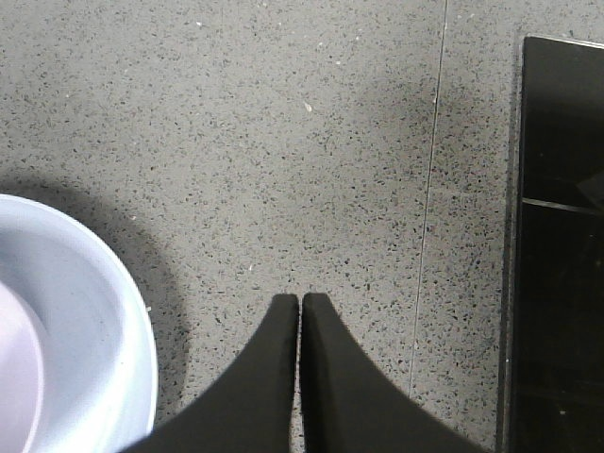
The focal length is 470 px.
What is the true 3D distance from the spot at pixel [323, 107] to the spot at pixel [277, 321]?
25.9 cm
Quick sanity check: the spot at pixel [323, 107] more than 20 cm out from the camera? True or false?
true
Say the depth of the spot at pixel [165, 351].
28.4 cm
